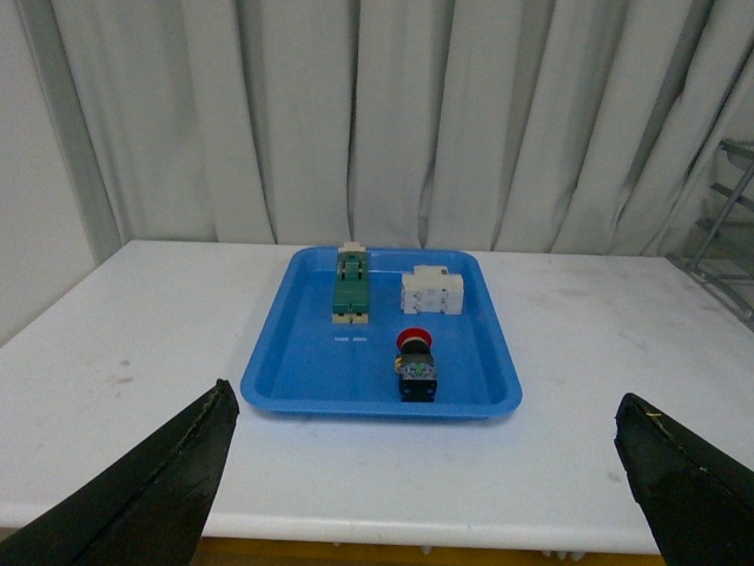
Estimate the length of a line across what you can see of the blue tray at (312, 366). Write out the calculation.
Actual size ≈ 25.8 cm
Edges: (263, 329), (502, 336)
Size in the image = √((502 − 263)² + (336 − 329)²) = 239 px
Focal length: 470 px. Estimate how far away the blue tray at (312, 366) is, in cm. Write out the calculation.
Distance from the camera = focal length × actual size ÷ size in the image = 470 × 25.8 ÷ 239 = 50.7 cm
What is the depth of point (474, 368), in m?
0.506
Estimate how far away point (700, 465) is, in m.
0.076
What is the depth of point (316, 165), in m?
0.673
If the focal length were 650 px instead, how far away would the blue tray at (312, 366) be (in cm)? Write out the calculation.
Distance from the camera = focal length × actual size ÷ size in the image = 650 × 25.8 ÷ 239 = 70.2 cm
